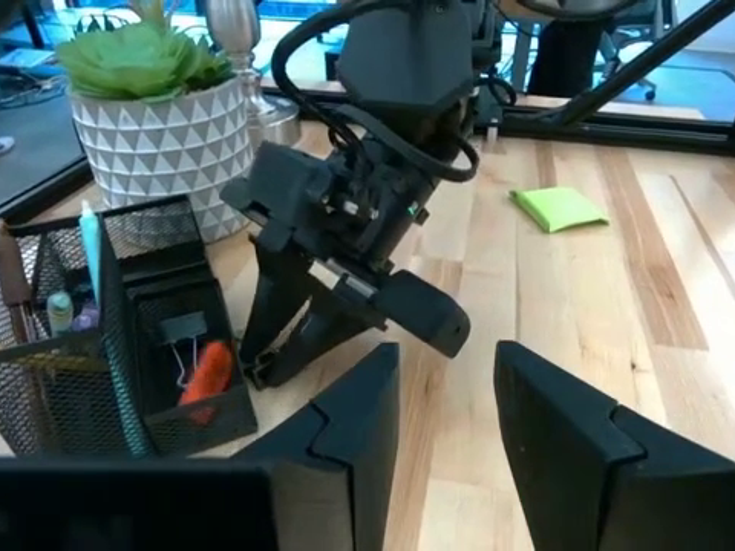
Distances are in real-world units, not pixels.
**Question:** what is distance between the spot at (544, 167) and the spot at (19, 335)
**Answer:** approx. 51.5 cm

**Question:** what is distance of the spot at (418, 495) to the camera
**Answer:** approx. 24.9 cm

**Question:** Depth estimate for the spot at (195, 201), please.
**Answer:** approx. 41.4 cm

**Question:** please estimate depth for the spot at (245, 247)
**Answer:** approx. 44.2 cm

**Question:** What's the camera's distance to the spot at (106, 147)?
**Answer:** approx. 38.6 cm

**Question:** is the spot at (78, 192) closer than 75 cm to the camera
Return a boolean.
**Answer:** true

